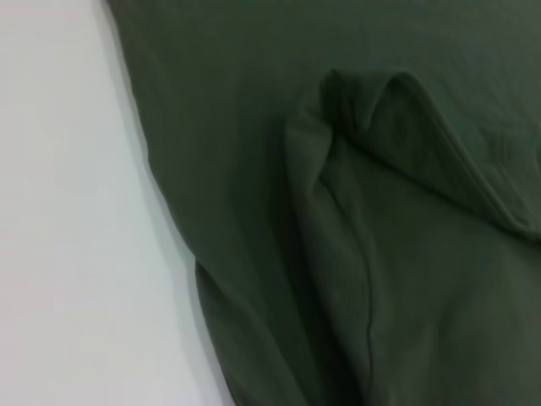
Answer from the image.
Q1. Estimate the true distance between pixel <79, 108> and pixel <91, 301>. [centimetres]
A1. ~9.8cm

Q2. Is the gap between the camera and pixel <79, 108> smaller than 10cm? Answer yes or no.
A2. no

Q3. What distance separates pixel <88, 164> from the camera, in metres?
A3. Estimated at 0.235m.

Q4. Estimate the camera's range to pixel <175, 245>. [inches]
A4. Pixel <175, 245> sits about 9.0in away.

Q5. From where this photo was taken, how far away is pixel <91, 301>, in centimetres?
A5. I'd estimate 20.3cm.

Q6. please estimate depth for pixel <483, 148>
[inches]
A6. 13.7in or so.

